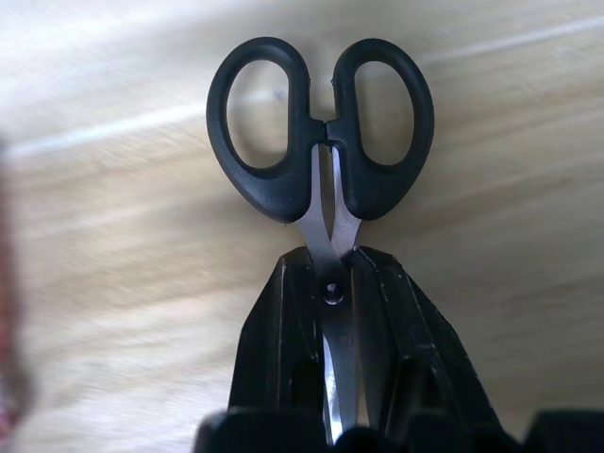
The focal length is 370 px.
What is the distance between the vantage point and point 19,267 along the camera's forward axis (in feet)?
0.389

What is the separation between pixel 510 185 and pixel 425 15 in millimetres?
62

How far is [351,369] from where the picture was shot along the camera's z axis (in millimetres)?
96

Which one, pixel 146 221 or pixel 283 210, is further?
pixel 146 221

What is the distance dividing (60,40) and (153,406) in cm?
12.3

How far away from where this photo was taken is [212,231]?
0.119m

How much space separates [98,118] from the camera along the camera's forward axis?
4.81 inches

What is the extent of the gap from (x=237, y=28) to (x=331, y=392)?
115 mm

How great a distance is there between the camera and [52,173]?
121 millimetres

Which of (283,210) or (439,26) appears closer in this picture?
(283,210)

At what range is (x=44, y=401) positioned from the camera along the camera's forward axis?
0.115 meters

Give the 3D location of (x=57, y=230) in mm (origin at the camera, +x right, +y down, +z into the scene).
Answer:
(-79, 0, 120)

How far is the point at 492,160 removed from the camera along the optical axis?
0.388 ft

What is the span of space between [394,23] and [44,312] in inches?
5.77

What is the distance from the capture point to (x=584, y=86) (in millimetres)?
119

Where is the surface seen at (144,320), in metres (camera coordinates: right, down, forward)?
(-0.050, 0.029, 0.118)

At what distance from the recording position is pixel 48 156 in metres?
0.121

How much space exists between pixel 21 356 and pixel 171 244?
58mm

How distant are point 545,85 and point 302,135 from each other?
8.6 centimetres

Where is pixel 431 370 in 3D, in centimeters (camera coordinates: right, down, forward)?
(2.2, 2.4, 6.3)
